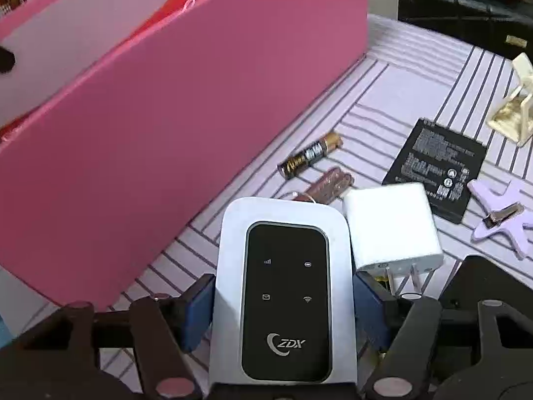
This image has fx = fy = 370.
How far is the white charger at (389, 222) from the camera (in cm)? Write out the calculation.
Physical size ~ 4.5 cm
Edge pixels: (381, 185), (402, 274)
Size in pixels = sqrt((402 - 381)**2 + (274 - 185)**2) = 91 px
Depth = focal length * physical size / size in pixels = 370 * 4.5 / 91 = 18.3 cm
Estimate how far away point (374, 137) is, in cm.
22.8
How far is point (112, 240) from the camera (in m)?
0.158
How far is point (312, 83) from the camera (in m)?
0.231
